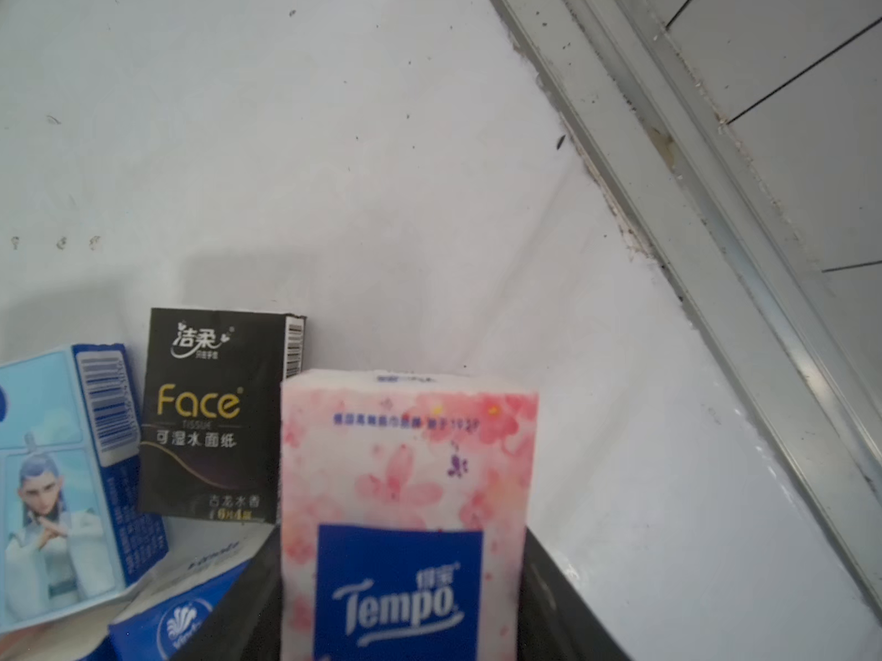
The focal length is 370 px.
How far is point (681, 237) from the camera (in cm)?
14.1
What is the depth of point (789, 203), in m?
0.167
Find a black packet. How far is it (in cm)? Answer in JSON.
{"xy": [215, 411], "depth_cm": 11.5}
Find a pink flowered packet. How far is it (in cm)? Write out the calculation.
Pixel: (402, 457)
Edges: (280, 515), (525, 519)
Size in pixels = sqrt((525 - 280)**2 + (519 - 515)**2) = 245 px
True size ~ 4.6 cm
Depth = focal length * true size / size in pixels = 370 * 4.6 / 245 = 6.9 cm
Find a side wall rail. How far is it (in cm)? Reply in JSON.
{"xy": [718, 273], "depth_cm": 14.2}
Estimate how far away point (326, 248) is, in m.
0.138
